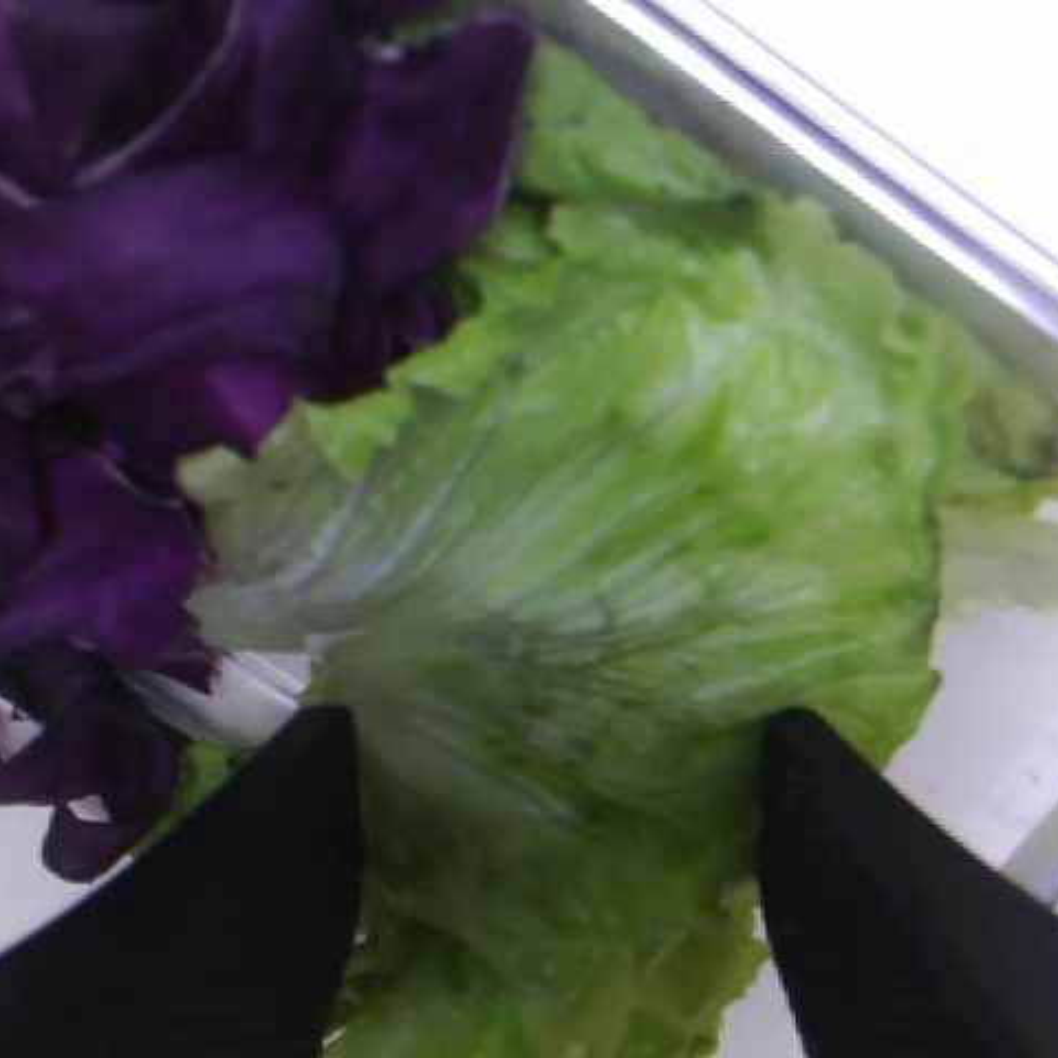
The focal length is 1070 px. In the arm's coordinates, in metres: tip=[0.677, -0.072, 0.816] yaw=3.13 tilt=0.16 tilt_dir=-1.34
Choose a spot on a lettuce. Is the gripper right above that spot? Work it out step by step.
Lettuce: pixel (671, 549)
Spot straight below the gripper: (562, 793)
Error right in the image ≈ 0.012 m
Error up in the image ≈ 0.028 m
Image right, in the arm's axes = (cos(yaw), sin(yaw)) = (cos(3.13), sin(3.13)) = (-1.000, 0.012)
Image up, in the arm's axes = (-sin(yaw), cos(yaw)) = (-0.012, -1.000)
Move = error right * image right + error up * image up = 0.012 * (-1.000, 0.012) + 0.028 * (-0.012, -1.000) = (-0.012, -0.028) m
New position = tip + move = (0.677, -0.072) + (-0.012, -0.028) = (0.665, -0.100) m
Length of the move = sqrt((-0.012)^2 + (-0.028)^2) = 0.030 m
Lined up (within 0.02 m)? 0.030 >= 0.02, so no
